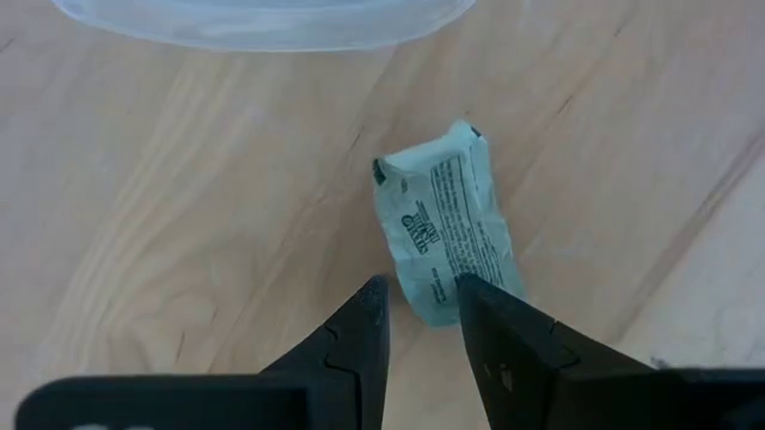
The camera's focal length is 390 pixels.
<question>How far away is the green-white packet near (442, 221) from the hand's fingertips (cm)? Tell me briefly.</question>
<answer>Something like 2.2 centimeters.</answer>
